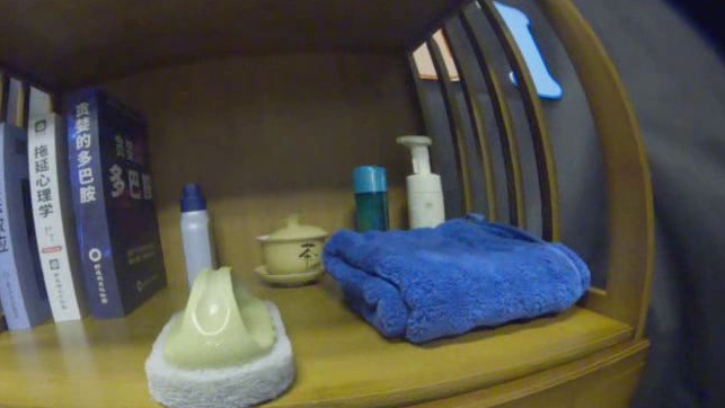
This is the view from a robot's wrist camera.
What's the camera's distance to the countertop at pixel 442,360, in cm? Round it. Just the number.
18
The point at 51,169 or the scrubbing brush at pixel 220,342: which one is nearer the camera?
scrubbing brush at pixel 220,342
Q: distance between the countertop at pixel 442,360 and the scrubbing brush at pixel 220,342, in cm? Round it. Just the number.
12
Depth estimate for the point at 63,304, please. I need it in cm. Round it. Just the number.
27
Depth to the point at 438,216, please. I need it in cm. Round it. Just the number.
45
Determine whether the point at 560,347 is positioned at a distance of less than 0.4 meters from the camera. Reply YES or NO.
YES
